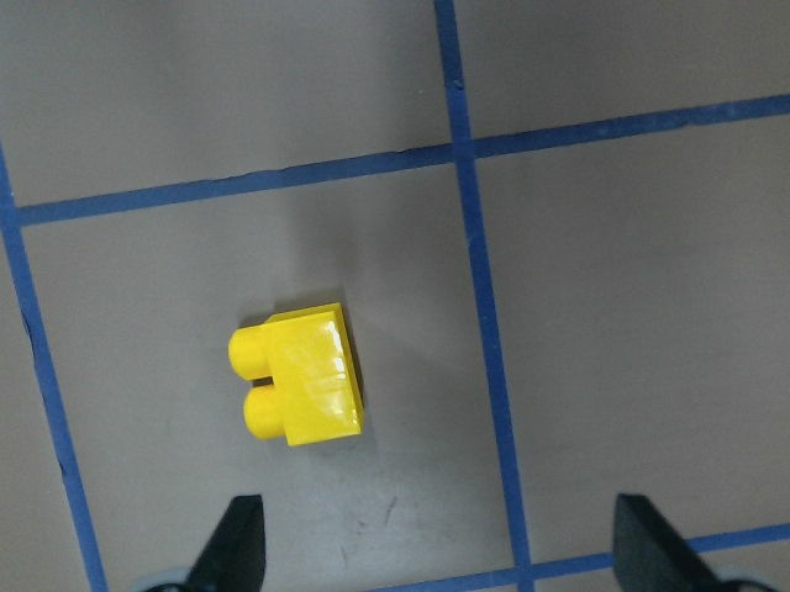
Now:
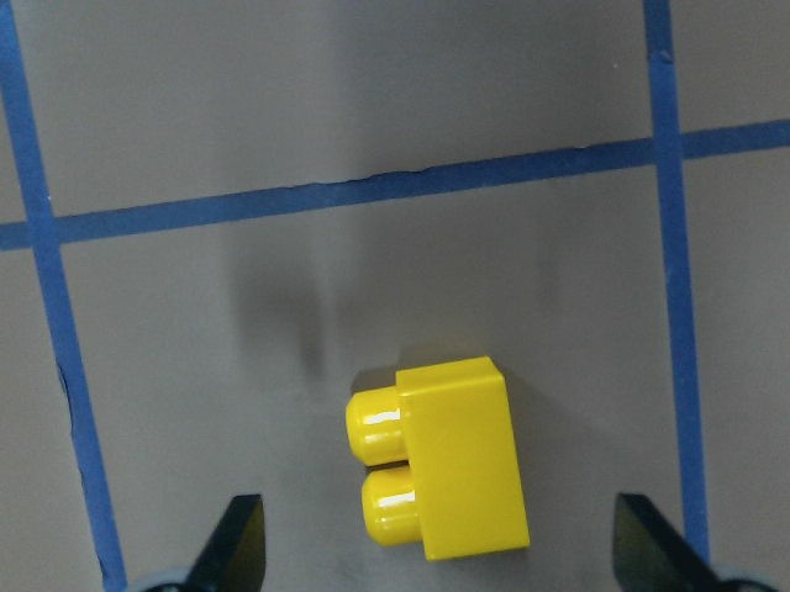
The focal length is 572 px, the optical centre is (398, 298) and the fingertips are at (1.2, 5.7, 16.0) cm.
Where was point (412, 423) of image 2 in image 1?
[274, 350]
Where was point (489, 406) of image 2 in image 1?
[327, 335]
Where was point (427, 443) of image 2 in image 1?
[284, 364]
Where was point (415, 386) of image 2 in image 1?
[277, 323]
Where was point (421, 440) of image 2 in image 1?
[280, 362]
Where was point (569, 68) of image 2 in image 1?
[387, 93]
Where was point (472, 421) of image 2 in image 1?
[316, 346]
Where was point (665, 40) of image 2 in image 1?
[458, 72]
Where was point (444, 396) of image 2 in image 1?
[297, 330]
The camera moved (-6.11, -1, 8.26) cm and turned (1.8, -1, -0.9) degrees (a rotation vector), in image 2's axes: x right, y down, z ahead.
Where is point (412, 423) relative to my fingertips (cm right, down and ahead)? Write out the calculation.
Same point in image 1: (274, 350)
Lens distortion: small
Corrected for the turn = (274, 350) rotated by (-1.8, 1, 0.9) degrees = (283, 366)
Disparity in x = 283 − 412 = -129 px
Pixels from centre = 283 − 398 = -115 px
Depth = (focal length × move right − pixels from centre × move ahead) / disparity = (572 × (-6.11) − (-115) × 8.26) / (-129) = (-3494.92 − (-949.9)) / (-129) = -2545.02 / (-129) = 19.7 cm
Right of the camera = (x − centre x) × depth / focal length = (412 − 398) × 19.7 / 572 = 0.5 cm
Down from the camera = (y − centre y) × depth / focal length = (423 − 298) × 19.7 / 572 = 4.3 cm
From the fingertips = (right, down, depth) − fingertips = (0.5, 4.3, 19.7) − (1.2, 5.7, 16.0) = (-0.7, -1.4, 3.7) cm
Between the fingers? no
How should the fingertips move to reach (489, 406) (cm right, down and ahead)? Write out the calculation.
Same point in image 1: (327, 335)
Lens distortion: small
Corrected for the turn = (327, 335) rotated by (-1.8, 1, 0.9) degrees = (336, 352)
Disparity in x = 336 − 489 = -153 px
Pixels from centre = 336 − 398 = -62 px
Depth = (focal length × move right − pixels from centre × move ahead) / disparity = (572 × (-6.11) − (-62) × 8.26) / (-153) = (-3494.92 − (-512.12)) / (-153) = -2982.8 / (-153) = 19.5 cm
Right of the camera = (x − centre x) × depth / focal length = (489 − 398) × 19.5 / 572 = 3.1 cm
Down from the camera = (y − centre y) × depth / focal length = (406 − 298) × 19.5 / 572 = 3.7 cm
From the fingertips = (right, down, depth) − fingertips = (3.1, 3.7, 19.5) − (1.2, 5.7, 16.0) = (1.9, -2.0, 3.5) cm
Between the fingers? no
